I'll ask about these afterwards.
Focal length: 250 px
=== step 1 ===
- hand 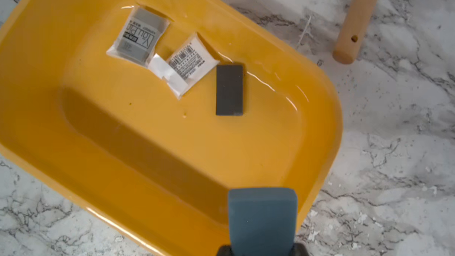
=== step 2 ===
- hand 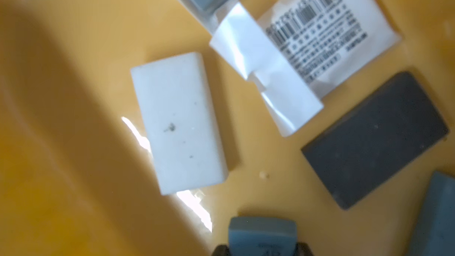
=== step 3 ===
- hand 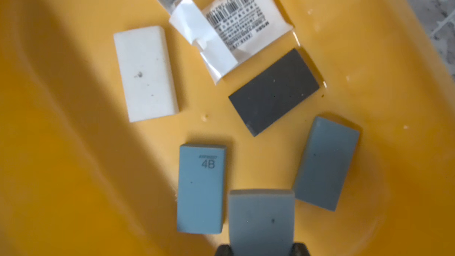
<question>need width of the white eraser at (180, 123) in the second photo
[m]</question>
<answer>About 0.025m.</answer>
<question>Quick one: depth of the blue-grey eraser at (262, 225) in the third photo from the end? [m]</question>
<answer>About 0.085m.</answer>
